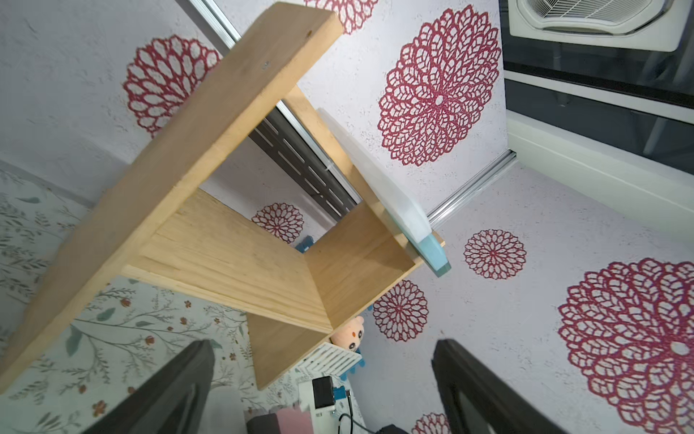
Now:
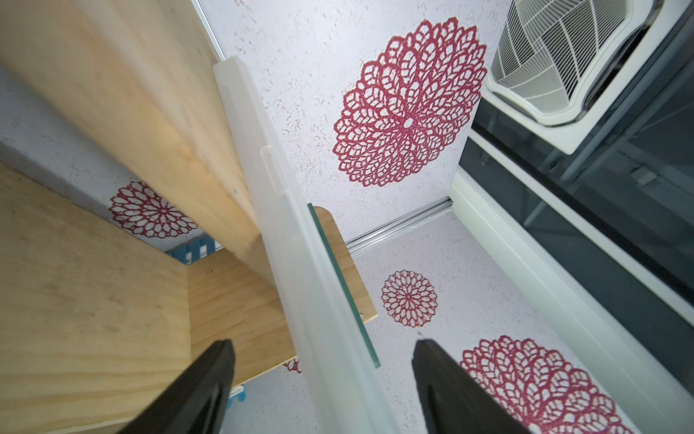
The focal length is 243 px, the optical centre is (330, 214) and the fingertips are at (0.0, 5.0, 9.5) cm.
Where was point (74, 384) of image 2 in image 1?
[277, 297]
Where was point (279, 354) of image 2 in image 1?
[381, 285]
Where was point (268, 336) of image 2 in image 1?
[370, 277]
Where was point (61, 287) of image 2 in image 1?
[257, 255]
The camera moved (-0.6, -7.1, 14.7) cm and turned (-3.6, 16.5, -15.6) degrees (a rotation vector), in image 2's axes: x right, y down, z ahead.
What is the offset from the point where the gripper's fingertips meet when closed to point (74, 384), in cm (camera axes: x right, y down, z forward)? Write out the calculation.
Same point in image 1: (277, 297)
Lens distortion: small
With the camera's turn undone = (277, 297) rotated by (3.6, -16.5, 15.6) degrees = (177, 261)
Parallax in y = 261 − 384 = -123 px
Pixels from centre = 261 − 214 = 47 px
Depth = (focal length × move down − pixels from centre × move ahead) / parallax = (243 × (-7.1) − 47 × 14.7) / (-123) = (-1725.3 − 690.9) / (-123) = -2416.2 / (-123) = 19.6 cm
Right of the camera ≈ -20.7 cm
Down from the camera ≈ 12.9 cm
From the fingertips = (right, down, depth) − fingertips = (-20.7, 12.9, 19.6) − (0.0, 5.0, 9.5) = (-20.7, 7.9, 10.1) cm
Between the fingers? no
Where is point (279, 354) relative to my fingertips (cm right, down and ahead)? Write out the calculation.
Same point in image 1: (381, 285)
Lens distortion: small
With the camera's turn undone = (381, 285) rotated by (3.6, -16.5, 15.6) degrees = (292, 270)
Parallax in y = 270 − 354 = -84 px
Pixels from centre = 270 − 214 = 56 px
Depth = (focal length × move down − pixels from centre × move ahead) / parallax = (243 × (-7.1) − 56 × 14.7) / (-84) = (-1725.3 − 823.2) / (-84) = -2548.5 / (-84) = 30.3 cm
Right of the camera ≈ -6.3 cm
Down from the camera ≈ 16.3 cm
From the fingertips = (right, down, depth) − fingertips = (-6.3, 16.3, 30.3) − (0.0, 5.0, 9.5) = (-6.3, 11.3, 20.8) cm
Between the fingers? no
